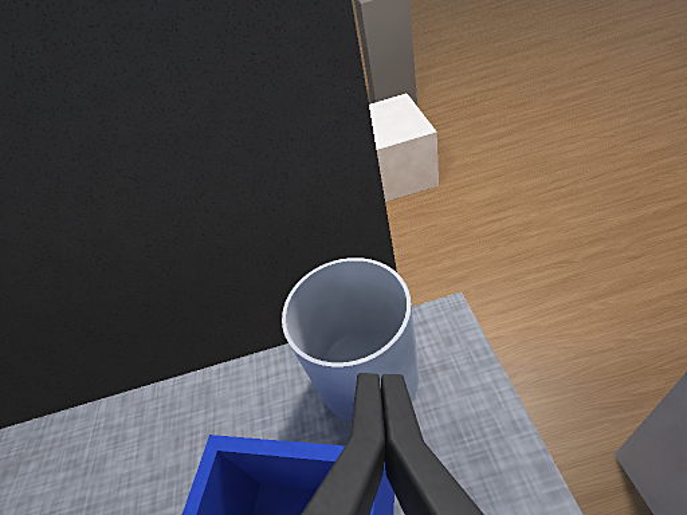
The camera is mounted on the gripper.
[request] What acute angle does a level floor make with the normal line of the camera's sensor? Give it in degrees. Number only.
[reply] 46
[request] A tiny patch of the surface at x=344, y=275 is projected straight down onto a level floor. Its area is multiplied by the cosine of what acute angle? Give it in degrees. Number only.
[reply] 90
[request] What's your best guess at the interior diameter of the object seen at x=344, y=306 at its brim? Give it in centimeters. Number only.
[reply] 6.9
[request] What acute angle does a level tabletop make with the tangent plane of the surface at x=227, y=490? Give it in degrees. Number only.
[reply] 90
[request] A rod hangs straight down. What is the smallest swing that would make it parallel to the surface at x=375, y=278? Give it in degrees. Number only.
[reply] 0
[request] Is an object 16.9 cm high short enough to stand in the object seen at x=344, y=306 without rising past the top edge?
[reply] No.
